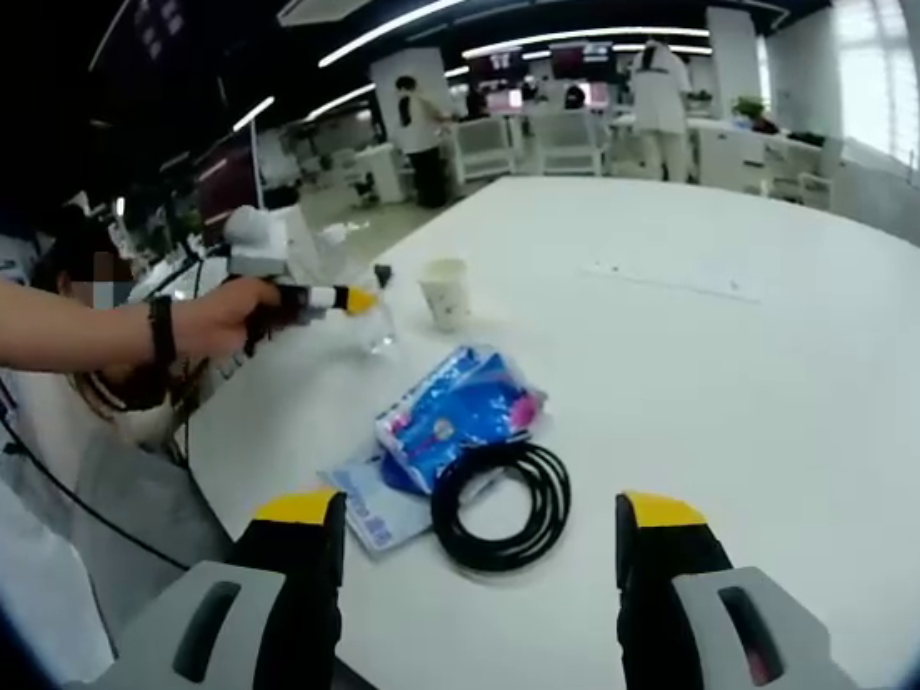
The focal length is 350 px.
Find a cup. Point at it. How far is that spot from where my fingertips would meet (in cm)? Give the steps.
Where the fingertips would meet: pixel (501, 473), depth ≈ 12.8 cm
Cup: pixel (452, 300), depth ≈ 44.8 cm
Ahead = object depth - fingertip depth = 44.8 - 12.8 = 32.0 cm
Right of the fingertips ≈ -3.6 cm
Down from the fingertips ≈ -9.2 cm
Total distance = sqrt(ahead^2 + right^2 + down^2) = sqrt(32.0^2 + (-3.6)^2 + (-9.2)^2) = 33.5 cm
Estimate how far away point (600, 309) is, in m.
0.456
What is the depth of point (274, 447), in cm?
36.6
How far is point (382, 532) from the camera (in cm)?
25.3
